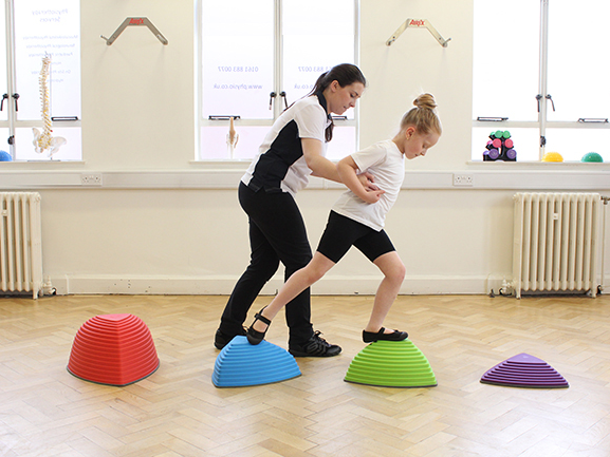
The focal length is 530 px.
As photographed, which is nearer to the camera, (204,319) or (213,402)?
(213,402)

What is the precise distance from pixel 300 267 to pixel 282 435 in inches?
31.3

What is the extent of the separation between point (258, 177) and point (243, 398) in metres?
0.89

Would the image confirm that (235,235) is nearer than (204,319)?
No

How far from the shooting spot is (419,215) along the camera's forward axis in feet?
13.1

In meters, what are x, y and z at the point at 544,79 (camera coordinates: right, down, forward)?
(1.88, -1.17, 4.15)

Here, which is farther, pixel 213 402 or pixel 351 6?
pixel 351 6

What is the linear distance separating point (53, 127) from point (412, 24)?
2836 mm

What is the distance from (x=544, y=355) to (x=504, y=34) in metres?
2.71

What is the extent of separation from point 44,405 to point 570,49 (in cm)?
428

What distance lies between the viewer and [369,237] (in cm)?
221

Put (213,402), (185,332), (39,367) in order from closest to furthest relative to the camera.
(213,402), (39,367), (185,332)

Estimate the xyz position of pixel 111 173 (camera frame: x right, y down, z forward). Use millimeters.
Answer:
(-1427, -406, 3981)

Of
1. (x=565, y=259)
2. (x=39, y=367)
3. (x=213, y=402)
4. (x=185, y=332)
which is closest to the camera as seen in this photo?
(x=213, y=402)

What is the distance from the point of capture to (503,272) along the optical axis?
4.02 metres

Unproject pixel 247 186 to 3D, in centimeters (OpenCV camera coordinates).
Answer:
(-25, -18, 231)

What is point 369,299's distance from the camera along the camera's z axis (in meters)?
3.85

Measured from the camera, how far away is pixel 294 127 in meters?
2.24

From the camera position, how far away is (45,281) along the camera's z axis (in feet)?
13.1

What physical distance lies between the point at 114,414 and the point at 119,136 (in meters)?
2.61

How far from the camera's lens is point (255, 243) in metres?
2.53

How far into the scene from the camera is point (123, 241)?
4.04m

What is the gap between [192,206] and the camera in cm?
401
